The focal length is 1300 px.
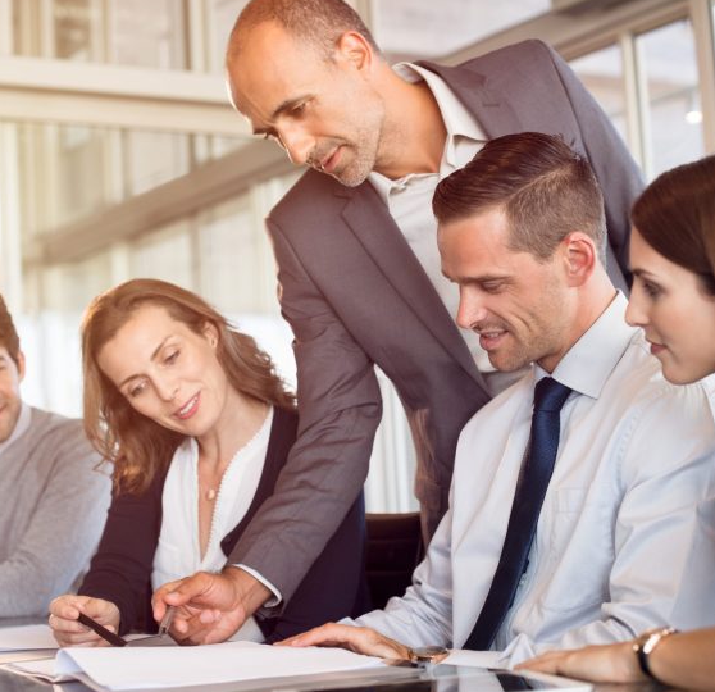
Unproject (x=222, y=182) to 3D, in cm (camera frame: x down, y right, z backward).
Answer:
(-61, -51, -487)

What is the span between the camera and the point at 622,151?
232cm

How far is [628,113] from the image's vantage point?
4.05 meters

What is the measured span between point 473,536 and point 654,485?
36 cm

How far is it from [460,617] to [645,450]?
0.39m

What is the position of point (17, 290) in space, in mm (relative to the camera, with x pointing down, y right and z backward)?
(-192, -1174, -4490)

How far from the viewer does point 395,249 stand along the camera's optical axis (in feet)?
7.83

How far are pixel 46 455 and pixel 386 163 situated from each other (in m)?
1.31

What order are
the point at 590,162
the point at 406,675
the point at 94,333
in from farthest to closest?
the point at 94,333
the point at 590,162
the point at 406,675

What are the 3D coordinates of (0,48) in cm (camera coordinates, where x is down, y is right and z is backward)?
(-104, -125, -455)

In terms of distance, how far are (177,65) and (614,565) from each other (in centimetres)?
362

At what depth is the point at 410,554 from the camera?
273cm

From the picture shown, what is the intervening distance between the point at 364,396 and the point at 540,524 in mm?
734

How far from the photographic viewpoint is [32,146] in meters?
4.58

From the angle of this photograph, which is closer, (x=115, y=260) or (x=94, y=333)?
(x=94, y=333)

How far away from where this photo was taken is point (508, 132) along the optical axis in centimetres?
230

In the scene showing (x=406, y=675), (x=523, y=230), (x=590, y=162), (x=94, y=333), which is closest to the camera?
(x=406, y=675)

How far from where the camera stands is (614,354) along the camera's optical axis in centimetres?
185

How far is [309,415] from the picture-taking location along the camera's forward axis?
2.43 meters

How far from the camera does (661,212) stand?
1.49m

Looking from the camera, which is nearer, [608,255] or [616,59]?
[608,255]

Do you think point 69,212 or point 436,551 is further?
point 69,212

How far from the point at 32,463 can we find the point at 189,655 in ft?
5.51
